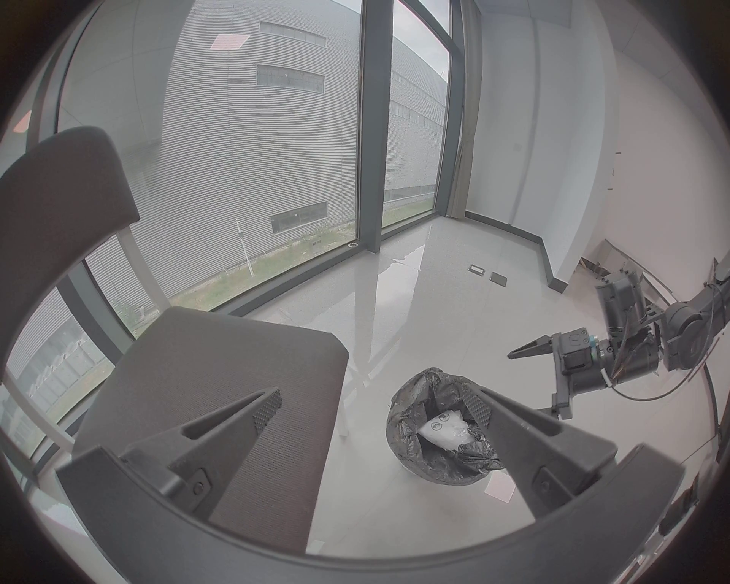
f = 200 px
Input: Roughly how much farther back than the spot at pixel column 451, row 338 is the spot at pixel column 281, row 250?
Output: 16.9 cm
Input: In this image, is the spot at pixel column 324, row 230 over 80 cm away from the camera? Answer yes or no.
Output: yes
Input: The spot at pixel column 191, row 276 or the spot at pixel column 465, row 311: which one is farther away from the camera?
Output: the spot at pixel column 465, row 311
